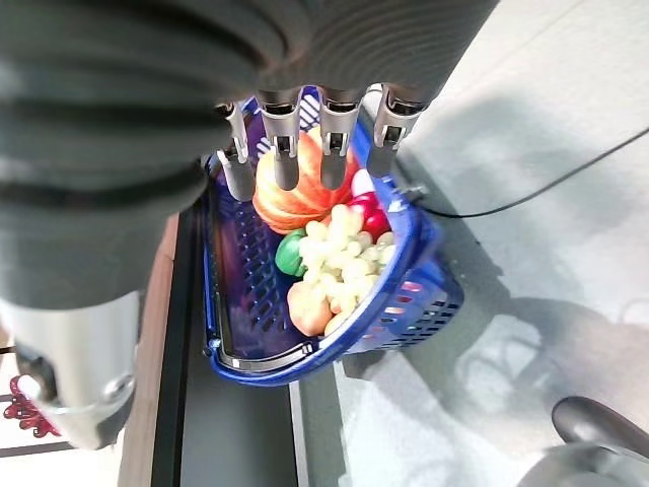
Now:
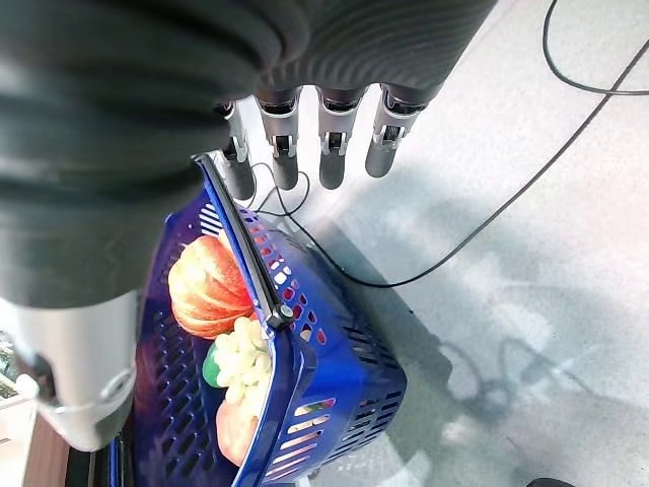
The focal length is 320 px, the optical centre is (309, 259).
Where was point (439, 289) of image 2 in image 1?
[515, 225]
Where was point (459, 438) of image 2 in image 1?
[502, 354]
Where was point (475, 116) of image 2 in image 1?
[596, 50]
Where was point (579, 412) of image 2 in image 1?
[630, 348]
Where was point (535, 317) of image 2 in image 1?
[611, 260]
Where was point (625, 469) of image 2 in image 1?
out of view
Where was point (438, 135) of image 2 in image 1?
[550, 65]
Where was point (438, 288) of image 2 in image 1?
[514, 223]
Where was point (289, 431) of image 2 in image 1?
[394, 295]
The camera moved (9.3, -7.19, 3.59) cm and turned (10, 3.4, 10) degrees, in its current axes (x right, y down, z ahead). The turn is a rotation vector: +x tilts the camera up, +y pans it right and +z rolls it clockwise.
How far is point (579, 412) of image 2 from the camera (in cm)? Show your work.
Match in image 1: (630, 348)
Lens distortion: small
Without the rotation = (630, 348) rotated by (-10, -3.4, -10) degrees = (623, 347)
Disparity in y = 347 - 412 = -65 px
Pixels from centre = 347 - 259 = 88 px
Depth = (focal length × move down - pixels from centre × move ahead) / disparity = (320 × (-7.19) - 88 × 3.59) / (-65) = (-2300.8 - 315.92) / (-65) = -2616.72 / (-65) = 40.3 cm
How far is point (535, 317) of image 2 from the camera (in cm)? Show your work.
Match in image 1: (611, 260)
Lens distortion: small
Without the rotation = (611, 260) rotated by (-10, -3.4, -10) degrees = (578, 266)
Disparity in y = 266 - 317 = -51 px
Pixels from centre = 266 - 259 = 7 px
Depth = (focal length × move down - pixels from centre × move ahead) / disparity = (320 × (-7.19) - 7 × 3.59) / (-51) = (-2300.8 - 25.13) / (-51) = -2325.93 / (-51) = 45.6 cm
